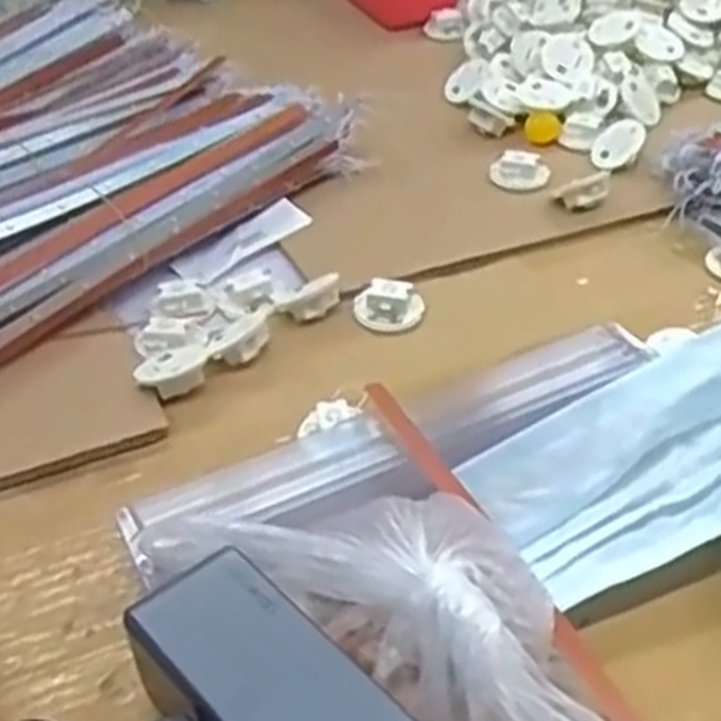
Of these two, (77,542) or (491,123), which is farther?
(491,123)

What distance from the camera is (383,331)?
0.57 meters

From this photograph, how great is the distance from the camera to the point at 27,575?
0.47 metres

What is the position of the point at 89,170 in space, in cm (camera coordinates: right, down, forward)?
(-15.6, -10.9, 60.1)

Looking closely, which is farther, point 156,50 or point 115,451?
point 156,50

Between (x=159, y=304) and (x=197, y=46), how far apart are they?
0.28 metres

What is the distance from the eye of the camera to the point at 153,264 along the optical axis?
599 millimetres

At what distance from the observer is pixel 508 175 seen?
676 millimetres

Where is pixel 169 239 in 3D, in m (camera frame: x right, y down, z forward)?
(-0.111, -0.070, 0.604)

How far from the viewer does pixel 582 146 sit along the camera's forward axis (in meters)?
0.71

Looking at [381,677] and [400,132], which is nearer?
[381,677]

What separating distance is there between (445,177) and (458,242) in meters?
0.07

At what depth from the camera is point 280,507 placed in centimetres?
43.2

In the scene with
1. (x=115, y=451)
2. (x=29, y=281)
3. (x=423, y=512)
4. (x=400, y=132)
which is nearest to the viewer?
(x=423, y=512)

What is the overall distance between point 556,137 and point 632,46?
0.10 m

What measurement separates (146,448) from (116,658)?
0.12 m

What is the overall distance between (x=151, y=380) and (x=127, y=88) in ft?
0.93

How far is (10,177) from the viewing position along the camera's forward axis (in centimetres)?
61.3

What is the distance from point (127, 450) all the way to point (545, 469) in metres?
0.20

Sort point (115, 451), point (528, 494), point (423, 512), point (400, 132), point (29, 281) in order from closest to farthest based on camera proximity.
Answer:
point (423, 512) → point (528, 494) → point (115, 451) → point (29, 281) → point (400, 132)

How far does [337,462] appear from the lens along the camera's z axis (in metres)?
0.46

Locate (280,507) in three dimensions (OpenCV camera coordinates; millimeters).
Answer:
(-34, 62, 432)

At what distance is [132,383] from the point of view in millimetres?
529
